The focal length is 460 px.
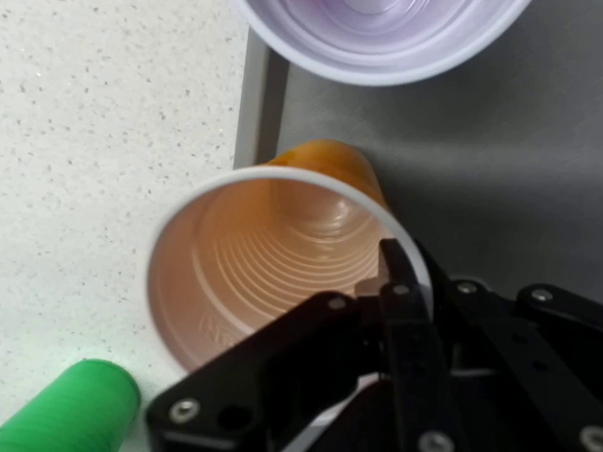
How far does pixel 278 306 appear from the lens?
8.07 inches

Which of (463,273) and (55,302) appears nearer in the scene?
(463,273)

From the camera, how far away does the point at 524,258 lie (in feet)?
0.870

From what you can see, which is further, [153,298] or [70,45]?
[70,45]

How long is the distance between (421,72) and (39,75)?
229 mm

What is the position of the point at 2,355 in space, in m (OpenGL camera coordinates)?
(-0.214, -0.092, -0.339)

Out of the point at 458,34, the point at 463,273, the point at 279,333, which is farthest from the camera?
the point at 463,273

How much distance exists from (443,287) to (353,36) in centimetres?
14.3

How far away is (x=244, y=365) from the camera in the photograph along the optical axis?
97 mm

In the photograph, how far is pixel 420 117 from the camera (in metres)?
0.243

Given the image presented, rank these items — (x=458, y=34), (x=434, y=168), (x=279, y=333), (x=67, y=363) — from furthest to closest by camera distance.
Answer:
(x=67, y=363) → (x=434, y=168) → (x=458, y=34) → (x=279, y=333)

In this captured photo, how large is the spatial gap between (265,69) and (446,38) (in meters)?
0.111

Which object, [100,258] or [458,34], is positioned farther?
[100,258]

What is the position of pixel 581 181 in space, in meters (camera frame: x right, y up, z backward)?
(0.154, 0.024, -0.245)

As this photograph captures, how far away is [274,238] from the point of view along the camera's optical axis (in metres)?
0.230

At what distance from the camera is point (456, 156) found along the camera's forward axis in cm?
24.8

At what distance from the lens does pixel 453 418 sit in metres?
0.073

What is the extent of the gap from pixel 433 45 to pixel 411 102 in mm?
97

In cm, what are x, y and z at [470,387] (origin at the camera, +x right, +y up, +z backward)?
(3.4, -3.3, -9.1)

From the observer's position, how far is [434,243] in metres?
0.268

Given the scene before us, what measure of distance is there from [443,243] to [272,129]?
4.67 inches

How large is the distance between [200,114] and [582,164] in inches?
8.34

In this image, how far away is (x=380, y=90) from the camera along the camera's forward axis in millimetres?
240
